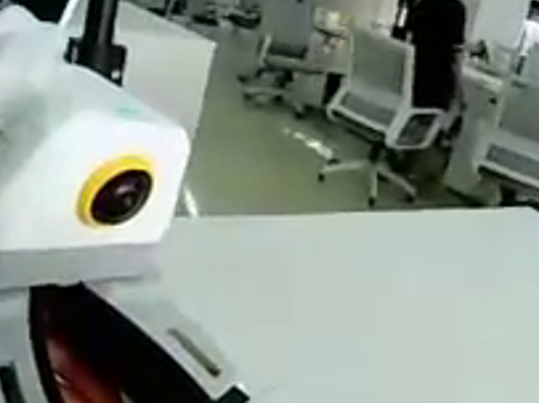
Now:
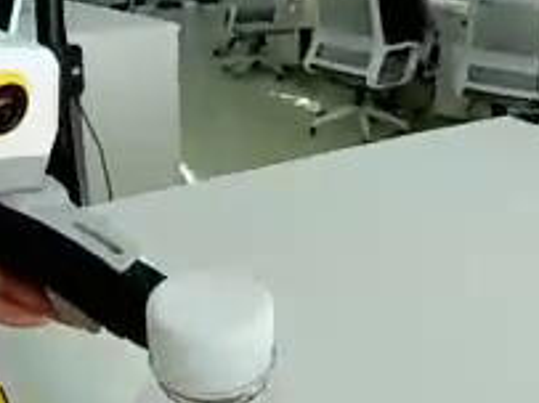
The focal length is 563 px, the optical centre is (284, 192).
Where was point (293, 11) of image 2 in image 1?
[326, 54]
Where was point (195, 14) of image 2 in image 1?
[229, 36]
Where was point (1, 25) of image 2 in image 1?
[50, 10]
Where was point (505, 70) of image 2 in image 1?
[526, 156]
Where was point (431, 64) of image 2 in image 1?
[451, 134]
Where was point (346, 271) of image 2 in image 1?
[356, 346]
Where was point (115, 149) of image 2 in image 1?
hidden
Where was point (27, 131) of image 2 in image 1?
moved
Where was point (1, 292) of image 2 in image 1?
moved
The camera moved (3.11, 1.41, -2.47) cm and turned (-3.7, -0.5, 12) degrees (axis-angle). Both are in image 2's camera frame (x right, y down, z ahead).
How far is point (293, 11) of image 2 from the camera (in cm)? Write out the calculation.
Match in image 1: (326, 54)
Lens distortion: too large to triangulate
Depth: about 451.5 cm
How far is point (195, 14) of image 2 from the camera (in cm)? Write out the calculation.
Match in image 1: (229, 36)
Lens distortion: too large to triangulate
Depth: about 496.3 cm
